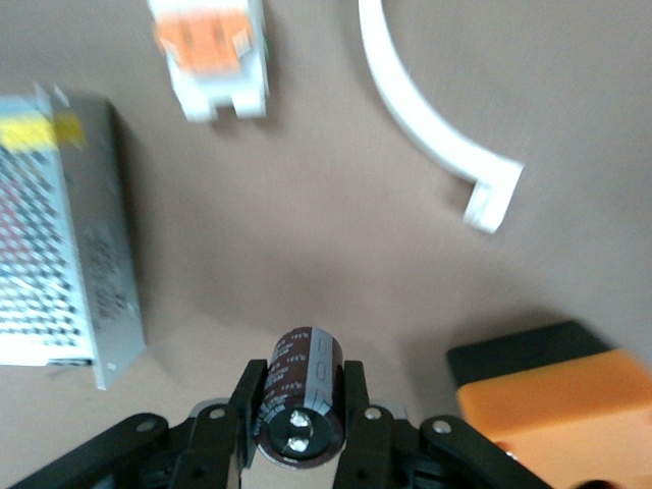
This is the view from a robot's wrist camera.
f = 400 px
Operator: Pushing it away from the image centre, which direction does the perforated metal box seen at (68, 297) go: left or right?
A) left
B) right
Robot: A
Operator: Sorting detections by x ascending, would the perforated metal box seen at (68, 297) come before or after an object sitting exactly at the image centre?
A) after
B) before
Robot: B
